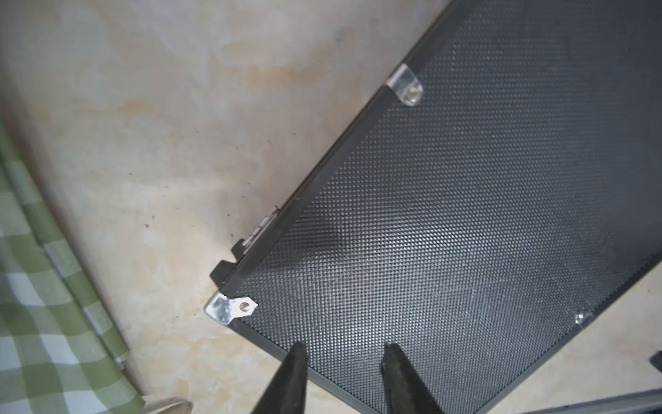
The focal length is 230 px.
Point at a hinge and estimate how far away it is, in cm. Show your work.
Location: (403, 82)
Endpoints: (394, 72), (419, 101)
Apparent span = √((419 - 394)² + (101 - 72)²) = 38 px
Actual span ≈ 1.7 cm
Distance from the camera = focal length × actual span / apparent span = 230 × 1.7 / 38 = 10.3 cm
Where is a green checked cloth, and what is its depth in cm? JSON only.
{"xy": [63, 348], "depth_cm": 16.3}
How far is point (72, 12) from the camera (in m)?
0.132
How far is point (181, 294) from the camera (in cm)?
18.3
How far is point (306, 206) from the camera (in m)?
0.114
